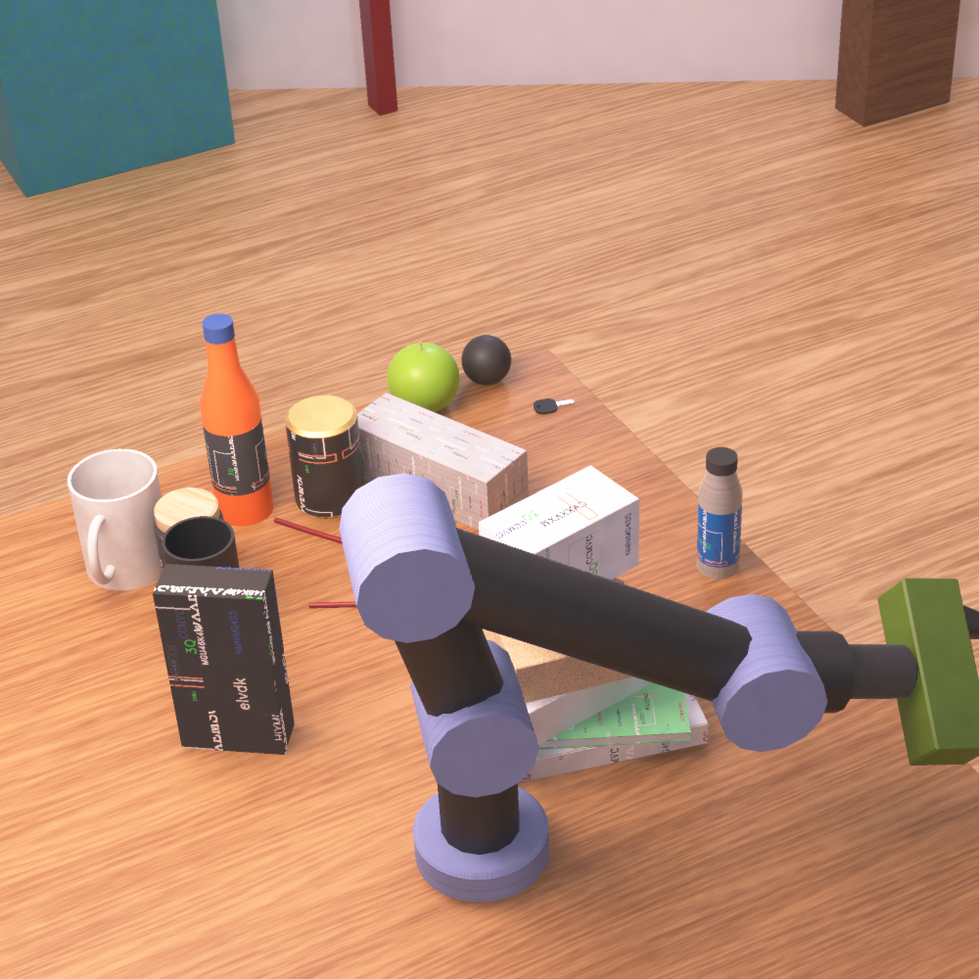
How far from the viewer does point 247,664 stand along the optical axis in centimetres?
169.0

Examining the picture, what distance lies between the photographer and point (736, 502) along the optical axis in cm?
187.3

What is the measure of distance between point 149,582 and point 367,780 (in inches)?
14.44

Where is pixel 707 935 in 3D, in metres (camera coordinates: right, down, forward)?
(0.175, 0.358, 1.567)

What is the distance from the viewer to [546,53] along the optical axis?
4362 mm

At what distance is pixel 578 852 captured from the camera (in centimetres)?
164.4

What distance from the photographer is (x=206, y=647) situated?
1.685 meters

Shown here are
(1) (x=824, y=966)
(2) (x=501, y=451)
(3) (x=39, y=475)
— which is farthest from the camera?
(3) (x=39, y=475)

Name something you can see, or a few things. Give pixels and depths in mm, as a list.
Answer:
- key [549, 405]: 2172 mm
- bottle [720, 516]: 1876 mm

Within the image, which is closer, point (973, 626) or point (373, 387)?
point (973, 626)

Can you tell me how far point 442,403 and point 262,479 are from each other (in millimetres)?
244

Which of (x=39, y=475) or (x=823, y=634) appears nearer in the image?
(x=823, y=634)

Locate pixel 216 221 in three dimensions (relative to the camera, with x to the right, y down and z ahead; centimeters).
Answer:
(-55.3, -54.3, 396.0)

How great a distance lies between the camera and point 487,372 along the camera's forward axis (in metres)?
2.181

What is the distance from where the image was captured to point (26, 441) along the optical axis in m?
3.365

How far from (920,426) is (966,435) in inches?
3.04

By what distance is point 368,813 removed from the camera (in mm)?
1691

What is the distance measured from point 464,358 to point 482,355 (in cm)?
2.4
